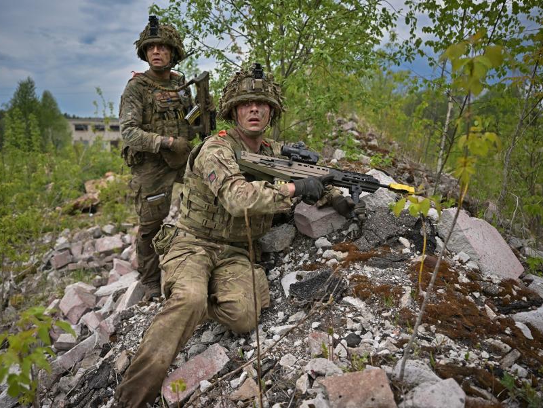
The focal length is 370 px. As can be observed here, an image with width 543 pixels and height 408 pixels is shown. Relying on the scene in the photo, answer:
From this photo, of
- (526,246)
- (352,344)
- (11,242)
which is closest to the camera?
(352,344)

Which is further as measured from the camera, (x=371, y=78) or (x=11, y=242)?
(x=11, y=242)

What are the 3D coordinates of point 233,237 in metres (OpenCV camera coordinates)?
(-0.34, 0.30, 3.27)

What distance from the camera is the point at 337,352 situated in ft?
7.99

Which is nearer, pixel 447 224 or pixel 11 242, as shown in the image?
pixel 447 224

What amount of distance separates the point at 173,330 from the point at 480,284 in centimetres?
243

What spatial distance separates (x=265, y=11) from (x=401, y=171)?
2964 mm

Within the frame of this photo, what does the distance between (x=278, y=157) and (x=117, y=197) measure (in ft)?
17.0

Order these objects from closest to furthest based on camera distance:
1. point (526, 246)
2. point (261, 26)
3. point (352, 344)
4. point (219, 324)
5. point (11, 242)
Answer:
1. point (352, 344)
2. point (219, 324)
3. point (526, 246)
4. point (261, 26)
5. point (11, 242)

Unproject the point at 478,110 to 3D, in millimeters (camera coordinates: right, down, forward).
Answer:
(2998, -1347, 5517)

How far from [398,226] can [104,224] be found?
215 inches

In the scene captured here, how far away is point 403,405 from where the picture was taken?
1950mm

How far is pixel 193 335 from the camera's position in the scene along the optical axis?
318 centimetres

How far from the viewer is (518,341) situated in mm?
2505

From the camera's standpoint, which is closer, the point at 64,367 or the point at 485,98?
the point at 64,367

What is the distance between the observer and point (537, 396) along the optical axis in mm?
2078

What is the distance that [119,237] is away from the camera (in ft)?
20.3

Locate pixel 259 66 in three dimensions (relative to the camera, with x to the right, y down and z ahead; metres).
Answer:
(-0.11, -1.24, 3.34)

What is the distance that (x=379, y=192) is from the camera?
3931mm

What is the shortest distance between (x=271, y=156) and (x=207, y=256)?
111 cm

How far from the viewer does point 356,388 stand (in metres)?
1.94

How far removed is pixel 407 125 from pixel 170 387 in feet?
24.0

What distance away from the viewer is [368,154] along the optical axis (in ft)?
20.7
